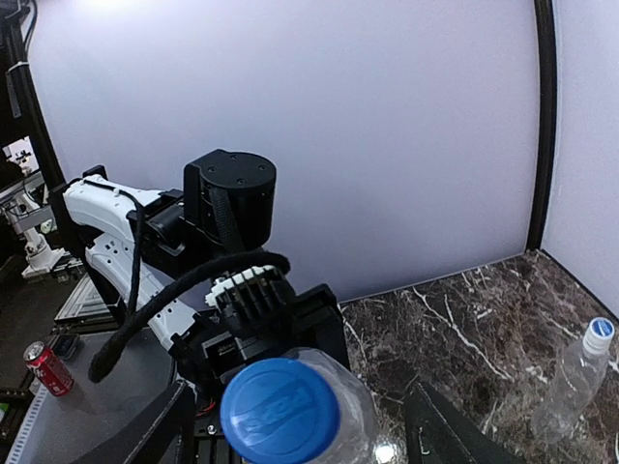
1. Camera-to-point (453, 237) range? No need to be exact.
Approx. 67 centimetres
2. Depth reading at point (339, 41)? No need to be exact.
Approx. 47 centimetres
3. Compared with point (286, 239), is point (106, 15) closer to the camera? Answer yes or no.
Yes
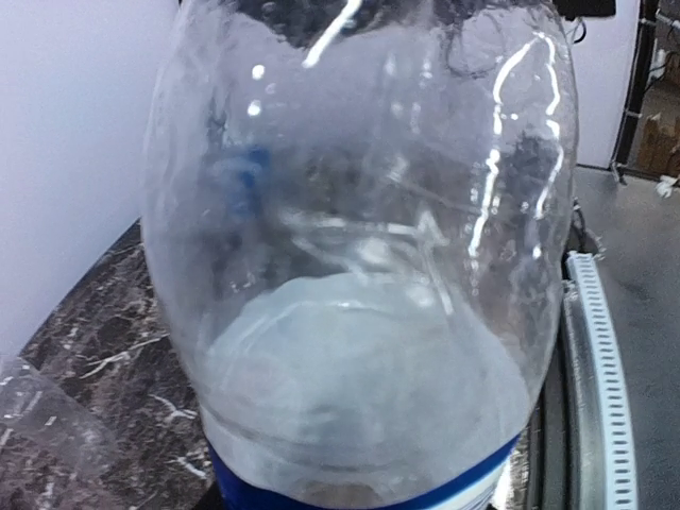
4. Camera-to-point (183, 420) range? No need to be exact.
Approx. 35 centimetres
5. Depth reading at point (38, 249)? No need to be exact.
Approx. 48 centimetres
6. Compared with point (84, 120), is point (156, 474) closer to the camera? Answer yes or no.
Yes
